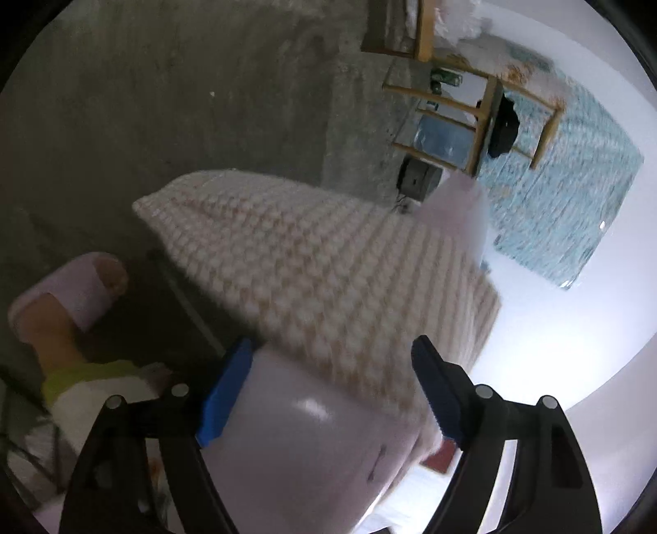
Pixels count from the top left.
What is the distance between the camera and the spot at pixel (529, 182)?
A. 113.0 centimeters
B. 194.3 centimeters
A. 113.0 centimeters
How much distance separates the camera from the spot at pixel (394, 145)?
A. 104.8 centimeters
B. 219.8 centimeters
A. 104.8 centimeters
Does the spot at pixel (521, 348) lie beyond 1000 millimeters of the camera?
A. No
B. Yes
B. Yes
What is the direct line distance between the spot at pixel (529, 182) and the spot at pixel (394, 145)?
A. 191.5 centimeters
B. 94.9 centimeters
B. 94.9 centimeters
